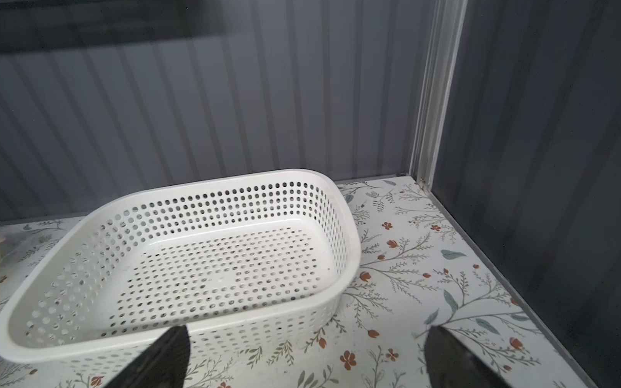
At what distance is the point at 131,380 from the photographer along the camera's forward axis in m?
0.063

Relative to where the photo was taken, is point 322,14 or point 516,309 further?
point 322,14

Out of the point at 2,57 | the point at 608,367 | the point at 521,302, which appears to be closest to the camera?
the point at 608,367

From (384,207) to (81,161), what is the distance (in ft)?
1.915

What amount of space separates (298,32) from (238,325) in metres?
0.412

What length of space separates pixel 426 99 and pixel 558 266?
12.79 inches

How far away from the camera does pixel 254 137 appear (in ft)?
1.675

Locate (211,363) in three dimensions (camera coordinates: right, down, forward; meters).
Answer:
(-0.104, 0.166, 0.272)

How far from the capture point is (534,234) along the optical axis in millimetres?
328

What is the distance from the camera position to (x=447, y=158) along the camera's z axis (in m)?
0.494

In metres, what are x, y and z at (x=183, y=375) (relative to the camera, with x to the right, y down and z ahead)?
(-0.042, 0.055, 0.084)

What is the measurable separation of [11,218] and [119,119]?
1.084ft

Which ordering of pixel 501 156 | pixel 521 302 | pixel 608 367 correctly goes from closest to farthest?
pixel 608 367 < pixel 521 302 < pixel 501 156

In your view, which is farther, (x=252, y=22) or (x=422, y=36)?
(x=422, y=36)

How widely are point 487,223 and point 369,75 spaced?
1.003ft

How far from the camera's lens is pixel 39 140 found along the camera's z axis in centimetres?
47.6

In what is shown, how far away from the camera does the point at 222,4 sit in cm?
40.0

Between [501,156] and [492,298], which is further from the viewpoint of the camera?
[501,156]

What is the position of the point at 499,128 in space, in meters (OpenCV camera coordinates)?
(0.272, -0.088, 0.373)

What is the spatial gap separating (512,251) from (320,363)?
303 millimetres

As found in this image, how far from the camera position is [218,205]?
41.3cm

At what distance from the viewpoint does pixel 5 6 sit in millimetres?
378

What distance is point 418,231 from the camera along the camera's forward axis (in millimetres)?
409
